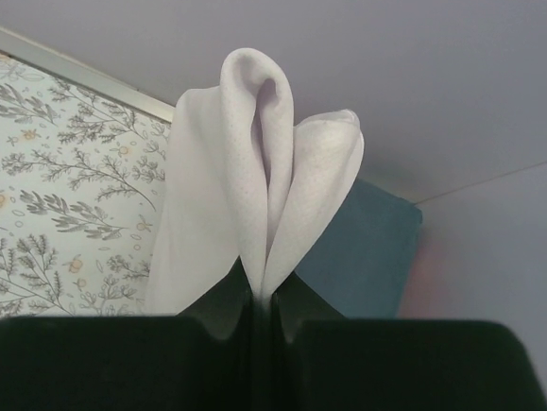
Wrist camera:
### So how far away from us is the limp white cloth t-shirt near (247, 181) in this picture in centimetres? Reply in plain English.
As far as I can tell, the limp white cloth t-shirt near (247, 181) is 10.2 cm from the camera.

### Compute the depth of the spot at pixel (374, 126) in camera coordinates. Use centimetres. Reply in plain English.
The spot at pixel (374, 126) is at a depth of 37.6 cm.

### Tell me whether the spot at pixel (274, 216) is closer to the camera than the spot at pixel (386, 244).
yep

### In three-dimensional space, how far apart are the spot at pixel (374, 126) and the spot at pixel (274, 216) in centimetres? Reply in plain English.
A straight line from the spot at pixel (374, 126) to the spot at pixel (274, 216) would be 30.1 cm long.

